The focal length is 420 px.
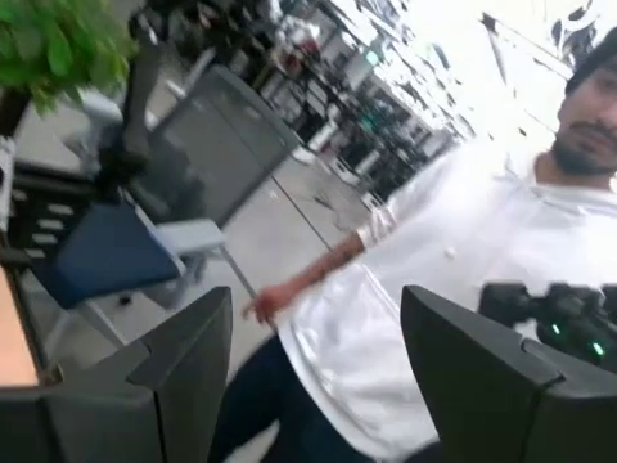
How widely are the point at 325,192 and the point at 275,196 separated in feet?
3.48

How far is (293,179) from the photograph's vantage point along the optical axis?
5.05 metres

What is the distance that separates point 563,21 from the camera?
338.3 centimetres

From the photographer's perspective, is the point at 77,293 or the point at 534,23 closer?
the point at 77,293

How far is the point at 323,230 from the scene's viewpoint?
4.48 m

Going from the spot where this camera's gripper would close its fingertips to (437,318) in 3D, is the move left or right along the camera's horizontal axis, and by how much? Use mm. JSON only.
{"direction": "right", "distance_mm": 24}

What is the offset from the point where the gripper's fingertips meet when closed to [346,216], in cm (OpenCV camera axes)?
(45.2, -20.1, 504.2)

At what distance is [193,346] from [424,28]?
5.17 meters

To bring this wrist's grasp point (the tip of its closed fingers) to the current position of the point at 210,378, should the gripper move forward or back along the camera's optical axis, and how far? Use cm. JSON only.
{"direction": "back", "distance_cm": 2.7}

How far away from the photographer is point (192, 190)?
156.5 cm

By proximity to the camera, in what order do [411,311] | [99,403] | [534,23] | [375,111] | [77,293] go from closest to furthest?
[99,403]
[411,311]
[77,293]
[534,23]
[375,111]

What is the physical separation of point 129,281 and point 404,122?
4368 millimetres

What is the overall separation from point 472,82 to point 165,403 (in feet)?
16.68

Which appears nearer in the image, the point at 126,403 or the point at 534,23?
the point at 126,403

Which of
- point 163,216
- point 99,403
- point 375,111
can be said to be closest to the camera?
point 99,403

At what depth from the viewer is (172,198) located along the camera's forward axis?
161.6cm

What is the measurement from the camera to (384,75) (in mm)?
4804

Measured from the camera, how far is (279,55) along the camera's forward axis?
4.96m

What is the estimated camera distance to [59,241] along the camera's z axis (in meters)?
0.88

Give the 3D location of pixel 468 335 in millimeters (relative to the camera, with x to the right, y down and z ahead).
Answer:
(30, 19, 79)

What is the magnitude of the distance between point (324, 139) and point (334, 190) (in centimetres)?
66.1

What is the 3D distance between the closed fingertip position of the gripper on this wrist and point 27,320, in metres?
0.64

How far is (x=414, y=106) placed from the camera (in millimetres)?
4761

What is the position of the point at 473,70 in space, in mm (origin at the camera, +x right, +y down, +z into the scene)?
(1749, -1716, 4536)

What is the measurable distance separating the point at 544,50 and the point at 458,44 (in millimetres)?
1153

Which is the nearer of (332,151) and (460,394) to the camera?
(460,394)

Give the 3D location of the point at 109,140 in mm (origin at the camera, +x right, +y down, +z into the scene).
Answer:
(-430, -196, 873)
